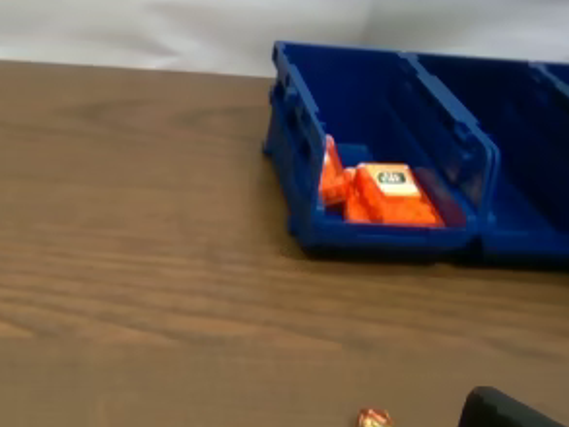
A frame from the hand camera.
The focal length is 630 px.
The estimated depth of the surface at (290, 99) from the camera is 42.0 centimetres.
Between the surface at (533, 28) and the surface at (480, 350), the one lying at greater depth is the surface at (533, 28).
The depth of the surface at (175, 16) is 55.8 centimetres.
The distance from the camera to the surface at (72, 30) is 54.7 centimetres.
